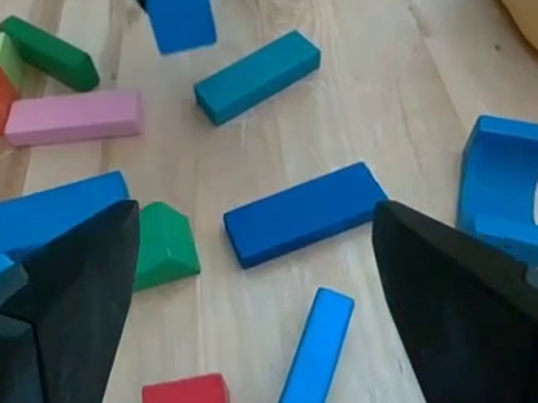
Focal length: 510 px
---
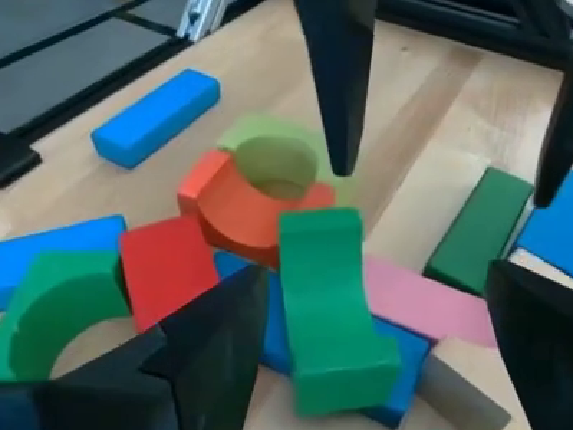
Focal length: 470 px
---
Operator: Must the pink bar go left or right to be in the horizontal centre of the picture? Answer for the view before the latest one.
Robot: Right
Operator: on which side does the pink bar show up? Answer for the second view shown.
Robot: Right
